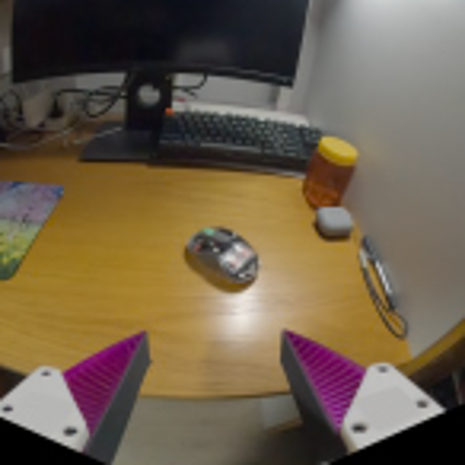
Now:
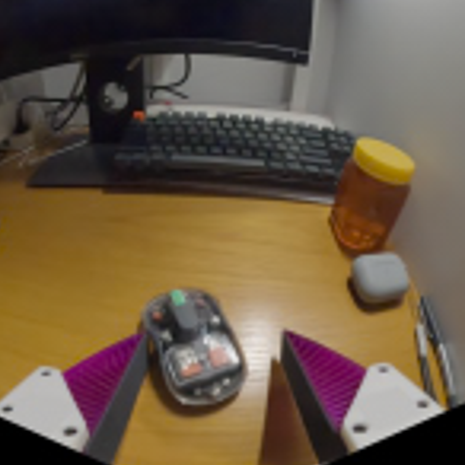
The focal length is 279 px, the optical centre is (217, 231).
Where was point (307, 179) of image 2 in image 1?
[287, 161]
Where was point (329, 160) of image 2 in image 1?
[303, 149]
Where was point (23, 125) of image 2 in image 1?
[58, 111]
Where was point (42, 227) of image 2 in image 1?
[108, 189]
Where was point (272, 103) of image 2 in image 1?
[262, 103]
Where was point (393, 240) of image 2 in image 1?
[344, 199]
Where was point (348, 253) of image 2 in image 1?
[314, 207]
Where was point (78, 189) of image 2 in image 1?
[126, 163]
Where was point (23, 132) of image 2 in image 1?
[58, 117]
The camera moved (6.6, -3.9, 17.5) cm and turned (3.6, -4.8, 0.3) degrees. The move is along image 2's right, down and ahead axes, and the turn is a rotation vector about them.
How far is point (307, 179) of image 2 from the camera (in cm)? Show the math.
Same point in image 1: (287, 161)
Lens distortion: too large to triangulate
Depth ≈ 35.2 cm
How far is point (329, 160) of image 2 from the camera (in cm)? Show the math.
Same point in image 1: (303, 149)
Lens distortion: too large to triangulate
Depth ≈ 36.0 cm
